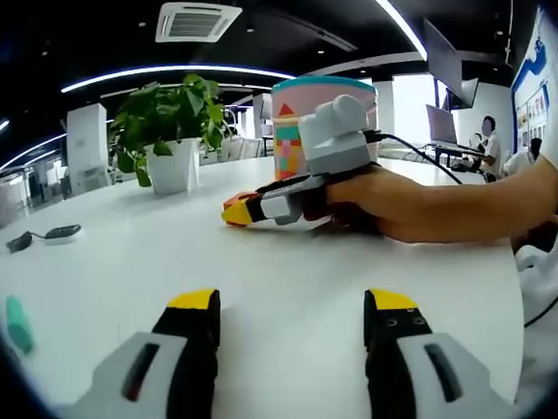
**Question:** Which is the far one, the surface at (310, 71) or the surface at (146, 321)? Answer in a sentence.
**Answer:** The surface at (310, 71), it's more distant.

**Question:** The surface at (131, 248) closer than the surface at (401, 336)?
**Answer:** no

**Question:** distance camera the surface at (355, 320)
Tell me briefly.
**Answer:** 11.1 centimetres from the camera.

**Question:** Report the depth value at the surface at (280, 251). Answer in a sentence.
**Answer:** The depth is 19.9 centimetres.

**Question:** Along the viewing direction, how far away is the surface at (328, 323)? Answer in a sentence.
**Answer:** It's 11.1 centimetres away.

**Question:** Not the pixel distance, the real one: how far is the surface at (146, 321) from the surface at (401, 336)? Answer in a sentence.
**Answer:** It comes to 15.5 centimetres.

